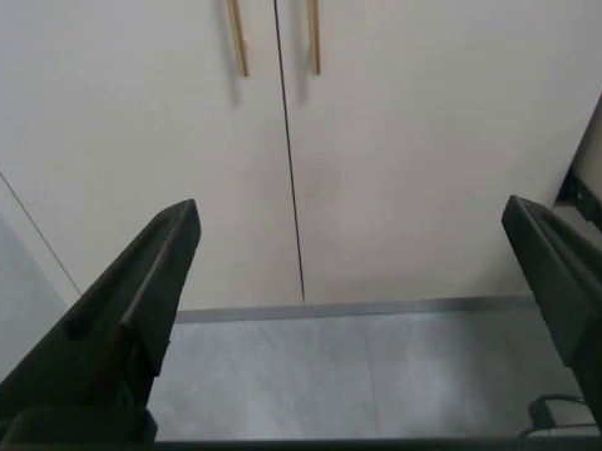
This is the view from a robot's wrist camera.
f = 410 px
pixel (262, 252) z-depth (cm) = 65.6
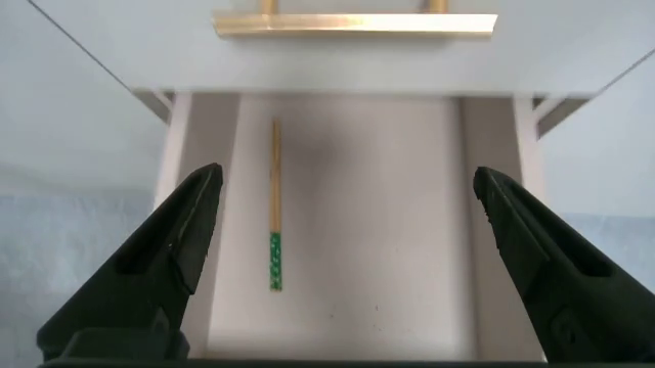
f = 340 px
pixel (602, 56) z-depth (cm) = 22.8
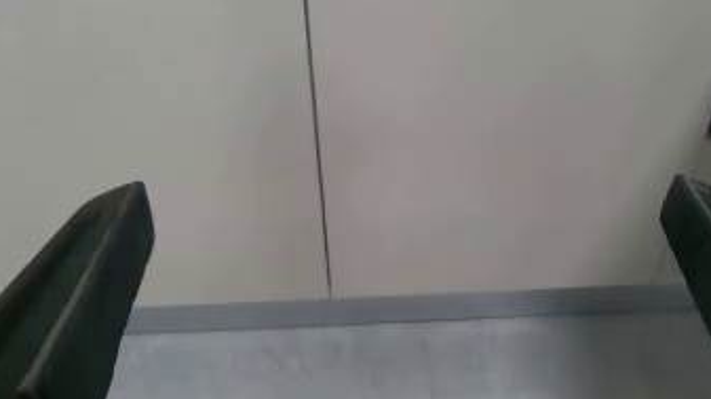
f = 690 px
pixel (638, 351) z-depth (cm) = 87.7
